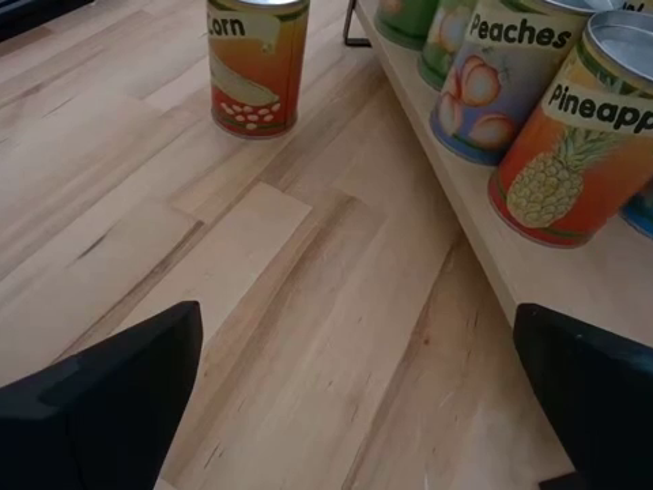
pixel (245,147) depth (from camera) = 32.6 cm
spatial distance pixel (599,55) to pixel (380,177) = 16.7 cm
depth at pixel (82,270) = 24.6 cm
